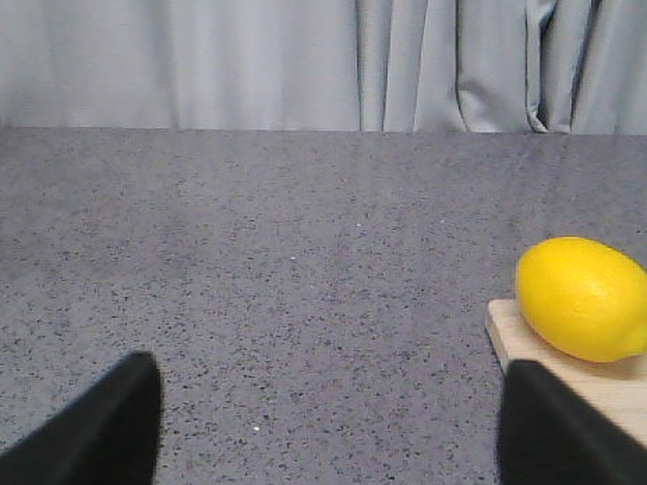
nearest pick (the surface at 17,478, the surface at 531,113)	the surface at 17,478
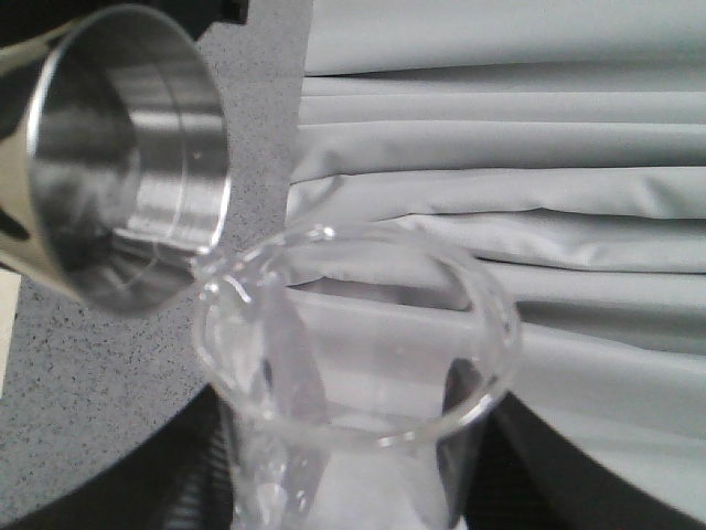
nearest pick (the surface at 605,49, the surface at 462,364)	the surface at 462,364
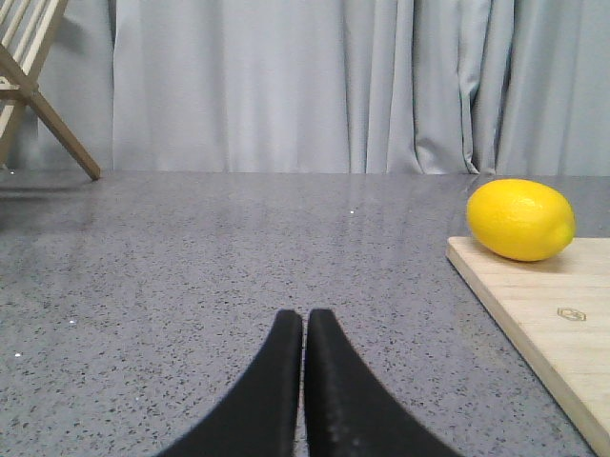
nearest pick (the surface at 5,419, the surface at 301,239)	the surface at 5,419
